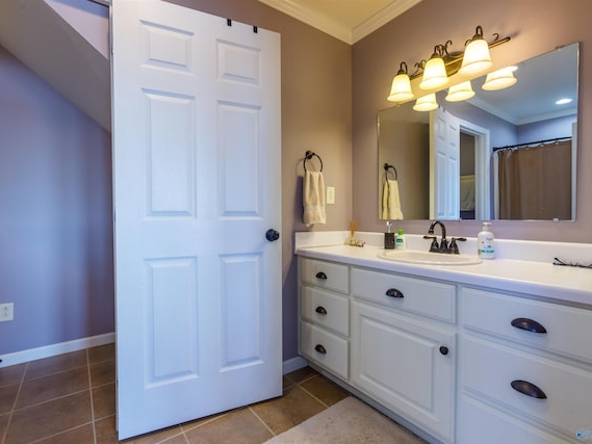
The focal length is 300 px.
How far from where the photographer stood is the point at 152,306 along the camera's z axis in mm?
1417

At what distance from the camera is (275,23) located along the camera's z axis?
76.6 inches

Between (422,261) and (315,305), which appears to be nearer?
(422,261)

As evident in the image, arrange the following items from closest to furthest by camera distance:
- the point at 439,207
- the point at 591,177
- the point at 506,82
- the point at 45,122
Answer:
the point at 591,177, the point at 506,82, the point at 439,207, the point at 45,122

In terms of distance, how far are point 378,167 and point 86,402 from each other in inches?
90.1

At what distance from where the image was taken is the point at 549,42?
1.38 meters

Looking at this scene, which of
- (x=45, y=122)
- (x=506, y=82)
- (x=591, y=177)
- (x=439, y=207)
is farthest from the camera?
(x=45, y=122)

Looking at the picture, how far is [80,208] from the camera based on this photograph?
2.34m

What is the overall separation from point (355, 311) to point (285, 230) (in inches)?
27.4

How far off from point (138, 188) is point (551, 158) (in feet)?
6.19

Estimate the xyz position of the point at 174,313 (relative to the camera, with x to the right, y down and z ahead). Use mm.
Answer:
(-603, 453, 1464)

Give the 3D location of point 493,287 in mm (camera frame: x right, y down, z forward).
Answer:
(687, 229, 1071)

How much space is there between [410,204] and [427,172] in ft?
0.72

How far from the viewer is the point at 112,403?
5.40ft

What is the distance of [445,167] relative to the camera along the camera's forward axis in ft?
5.89

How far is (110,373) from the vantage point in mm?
1966

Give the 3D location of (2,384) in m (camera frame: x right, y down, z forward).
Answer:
(-1.82, 1.01, 1.80)

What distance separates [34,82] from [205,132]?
1.65m

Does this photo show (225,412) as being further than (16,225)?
No

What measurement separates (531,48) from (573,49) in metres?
0.17

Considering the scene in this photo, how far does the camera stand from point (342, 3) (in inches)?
78.1

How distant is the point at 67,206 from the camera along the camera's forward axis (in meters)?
2.28

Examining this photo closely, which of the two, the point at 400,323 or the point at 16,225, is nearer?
the point at 400,323
